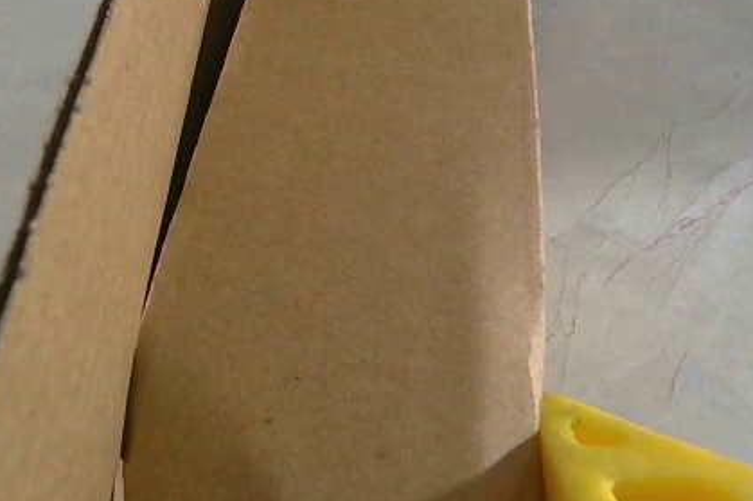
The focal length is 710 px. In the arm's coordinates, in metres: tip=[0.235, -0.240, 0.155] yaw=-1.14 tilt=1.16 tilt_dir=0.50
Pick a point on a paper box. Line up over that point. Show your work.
Paper box: pixel (345, 284)
Going straight down, the gripper lands at: (322, 444)
Gap right in the image ≈ 0.006 m
Gap up in the image ≈ 0.013 m
Image right, in the arm's axes = (cos(yaw), sin(yaw)) = (cos(-1.14), sin(-1.14)) = (0.418, -0.909)
Image up, in the arm's axes = (-sin(yaw), cos(yaw)) = (0.909, 0.418)
Move = gap right · image right + gap up · image up = 0.006 · (0.418, -0.909) + 0.013 · (0.909, 0.418) = (0.014, 0.000) m
New position = tip + move = (0.235, -0.240) + (0.014, 0.000) = (0.249, -0.240) m
Distance to move = √(0.014² + 0.000²) = 0.014 m
Lined up already (within 0.02 m)? 0.014 < 0.02, so yes
